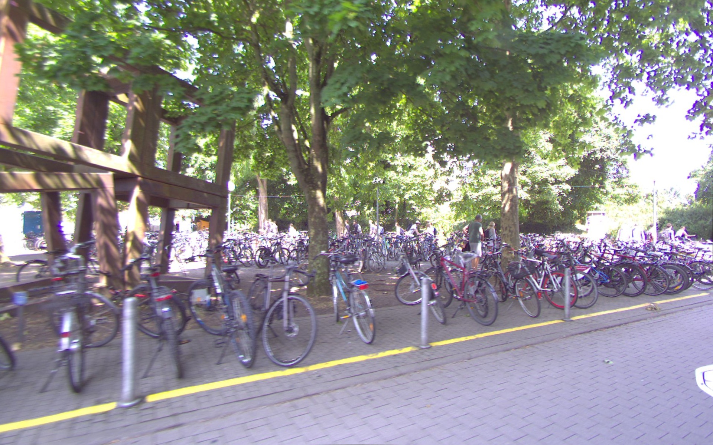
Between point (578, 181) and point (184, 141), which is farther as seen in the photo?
point (578, 181)

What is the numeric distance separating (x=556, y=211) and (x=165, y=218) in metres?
27.4

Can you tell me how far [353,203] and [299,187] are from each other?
110ft

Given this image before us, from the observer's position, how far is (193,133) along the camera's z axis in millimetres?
4769

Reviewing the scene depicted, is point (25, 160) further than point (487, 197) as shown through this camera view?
No

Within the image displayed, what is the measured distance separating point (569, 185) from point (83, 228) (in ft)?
96.3

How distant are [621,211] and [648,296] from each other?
97.6 ft

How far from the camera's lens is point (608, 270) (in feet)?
27.4

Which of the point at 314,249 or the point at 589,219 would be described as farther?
the point at 589,219

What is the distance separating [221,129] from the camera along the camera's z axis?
4.21m

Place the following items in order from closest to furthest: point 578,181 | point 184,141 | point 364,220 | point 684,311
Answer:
point 184,141, point 684,311, point 578,181, point 364,220

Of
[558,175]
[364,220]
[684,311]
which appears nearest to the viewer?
[684,311]

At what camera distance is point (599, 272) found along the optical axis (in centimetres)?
804

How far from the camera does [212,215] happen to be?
870 cm

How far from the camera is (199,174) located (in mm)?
42840

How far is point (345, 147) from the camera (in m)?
4.86

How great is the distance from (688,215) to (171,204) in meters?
36.7

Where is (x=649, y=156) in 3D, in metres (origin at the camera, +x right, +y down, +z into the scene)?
(6.47, -1.47, 8.15)

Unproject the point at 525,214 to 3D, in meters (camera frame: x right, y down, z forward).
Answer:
(15.47, -1.00, 34.08)

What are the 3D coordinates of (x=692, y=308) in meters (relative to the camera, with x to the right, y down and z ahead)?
(6.37, 1.53, 6.99)

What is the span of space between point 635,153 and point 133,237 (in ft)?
35.8

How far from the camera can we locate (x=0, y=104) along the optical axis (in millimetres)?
5258

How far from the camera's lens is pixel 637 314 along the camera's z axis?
6.39m
